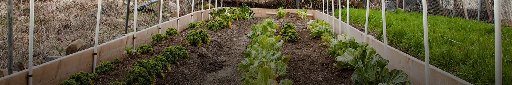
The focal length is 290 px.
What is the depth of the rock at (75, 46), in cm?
390.4
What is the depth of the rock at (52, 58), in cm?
333.8
